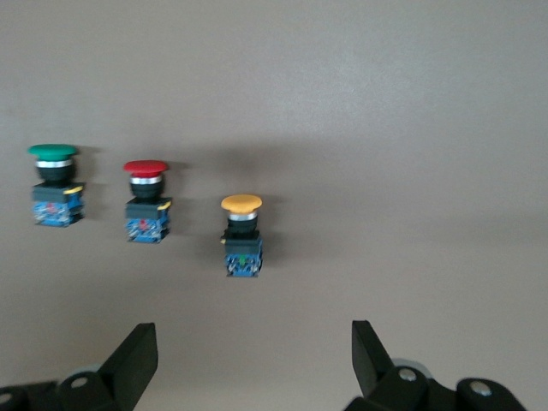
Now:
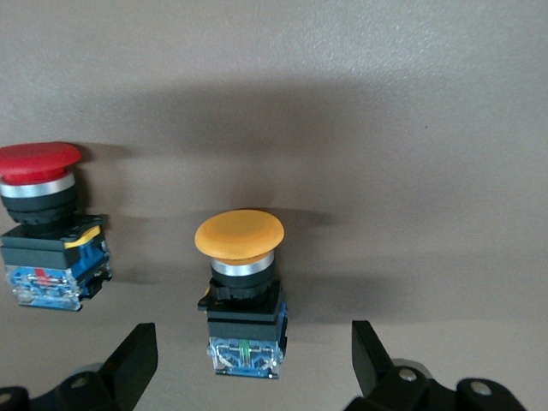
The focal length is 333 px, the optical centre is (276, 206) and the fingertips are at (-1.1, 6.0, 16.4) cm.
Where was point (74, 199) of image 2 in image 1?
[160, 187]
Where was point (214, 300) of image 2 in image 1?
[229, 234]
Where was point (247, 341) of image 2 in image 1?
[243, 256]
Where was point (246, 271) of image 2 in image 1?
[244, 218]
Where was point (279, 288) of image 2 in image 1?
[259, 232]
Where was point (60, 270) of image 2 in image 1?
[153, 220]
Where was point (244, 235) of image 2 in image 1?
[244, 201]
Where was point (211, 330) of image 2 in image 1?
[226, 250]
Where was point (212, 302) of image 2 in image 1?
[228, 235]
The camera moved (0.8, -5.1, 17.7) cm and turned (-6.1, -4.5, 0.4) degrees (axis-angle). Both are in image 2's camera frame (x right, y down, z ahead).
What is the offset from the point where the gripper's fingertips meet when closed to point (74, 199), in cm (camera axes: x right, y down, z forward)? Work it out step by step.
Match in image 1: (160, 187)
Lens distortion: small
Without the rotation = (160, 187) rotated by (6.1, 4.5, -0.4) degrees = (187, 153)
Shift in x = 187 − 74 = 113 px
Pixels from centre = 187 − 276 = -89 px
Depth = (focal length × move right − pixels from centre × move ahead) ÷ shift = (333 × 0.8 − (-89) × 17.7) ÷ 113 = (266.4 − (-1575.3)) ÷ 113 = 1841.7 ÷ 113 = 16.3 cm
Right of the camera ≈ -10.0 cm
Down from the camera ≈ -0.3 cm
Offset = (right, down, depth) − fingertips = (-10.0, -0.3, 16.3) − (-1.1, 6.0, 16.4) = (-8.9, -6.3, -0.1) cm
Would closing now pinch that exact spot? no
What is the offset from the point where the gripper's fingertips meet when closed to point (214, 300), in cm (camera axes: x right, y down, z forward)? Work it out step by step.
Match in image 1: (229, 234)
Lens distortion: small
Without the rotation = (229, 234) rotated by (6.1, 4.5, -0.4) degrees = (256, 199)
Shift in y = 199 − 300 = -101 px
Pixels from centre = 199 − 206 = -7 px
Depth = (focal length × move down − pixels from centre × move ahead) ÷ shift = (333 × (-5.1) − (-7) × 17.7) ÷ (-101) = (-1698.3 − (-123.9)) ÷ (-101) = -1574.4 ÷ (-101) = 15.6 cm
Right of the camera = (x − centre x) × depth ÷ focal length = (214 − 276) × 15.6 ÷ 333 = -2.9 cm
Down from the camera = (y − centre y) × depth ÷ focal length = (300 − 206) × 15.6 ÷ 333 = 4.4 cm
Offset = (right, down, depth) − fingertips = (-2.9, 4.4, 15.6) − (-1.1, 6.0, 16.4) = (-1.8, -1.6, -0.8) cm
Would closing now pinch that exact spot? maybe
